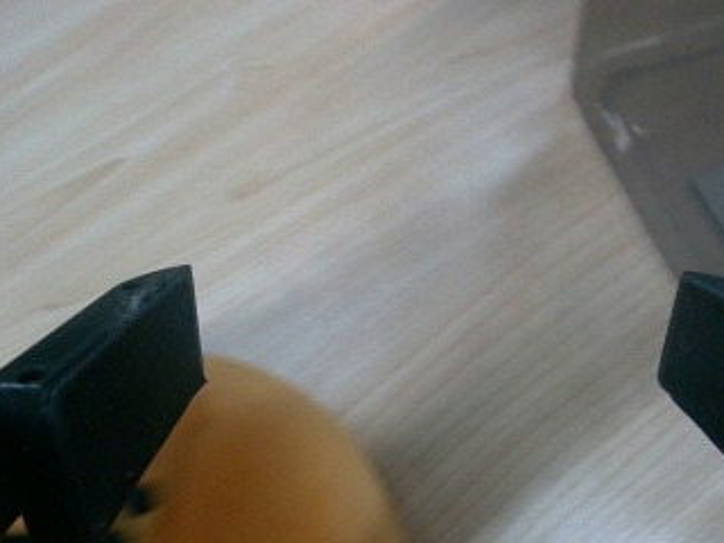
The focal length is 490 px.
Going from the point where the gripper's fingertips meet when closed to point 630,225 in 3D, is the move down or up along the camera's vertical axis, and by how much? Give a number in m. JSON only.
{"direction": "up", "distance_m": 0.024}

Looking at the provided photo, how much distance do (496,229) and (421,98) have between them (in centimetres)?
7.4

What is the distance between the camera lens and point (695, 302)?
0.255 feet

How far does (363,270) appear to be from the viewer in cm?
19.5

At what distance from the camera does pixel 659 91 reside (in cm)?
20.6

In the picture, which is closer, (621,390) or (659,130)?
(621,390)

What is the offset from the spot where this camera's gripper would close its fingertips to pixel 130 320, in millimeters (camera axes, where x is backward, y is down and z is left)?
(42, 0, 48)

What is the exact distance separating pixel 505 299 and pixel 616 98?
10.6 cm

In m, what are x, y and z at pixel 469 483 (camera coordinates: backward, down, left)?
(-0.160, 0.070, -0.036)

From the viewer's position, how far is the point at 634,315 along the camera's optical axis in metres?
0.171

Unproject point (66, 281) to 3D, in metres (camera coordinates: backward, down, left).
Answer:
(-0.216, 0.004, 0.127)

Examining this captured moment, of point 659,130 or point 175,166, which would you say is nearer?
point 659,130

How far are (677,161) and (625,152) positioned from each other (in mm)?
20

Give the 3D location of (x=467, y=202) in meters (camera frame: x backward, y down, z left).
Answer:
(-0.199, -0.028, -0.043)

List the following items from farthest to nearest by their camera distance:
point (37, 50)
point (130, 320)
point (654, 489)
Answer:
1. point (37, 50)
2. point (654, 489)
3. point (130, 320)

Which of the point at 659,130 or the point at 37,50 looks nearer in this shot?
the point at 659,130

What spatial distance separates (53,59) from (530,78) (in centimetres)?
25.3

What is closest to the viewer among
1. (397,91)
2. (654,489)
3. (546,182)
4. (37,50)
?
(654,489)

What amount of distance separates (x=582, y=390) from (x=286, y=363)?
0.106 metres

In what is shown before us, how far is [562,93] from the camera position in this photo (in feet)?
0.695

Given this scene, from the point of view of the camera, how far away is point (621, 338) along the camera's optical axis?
0.554 ft

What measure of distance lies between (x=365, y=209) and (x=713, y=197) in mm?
137

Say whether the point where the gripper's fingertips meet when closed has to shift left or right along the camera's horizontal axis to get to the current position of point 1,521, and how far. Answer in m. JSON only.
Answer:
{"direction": "left", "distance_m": 0.056}

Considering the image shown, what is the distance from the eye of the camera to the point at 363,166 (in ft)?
0.701

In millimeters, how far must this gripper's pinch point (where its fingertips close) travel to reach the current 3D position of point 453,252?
83

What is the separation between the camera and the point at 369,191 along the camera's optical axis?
8.20 inches

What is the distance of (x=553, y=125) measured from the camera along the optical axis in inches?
8.13
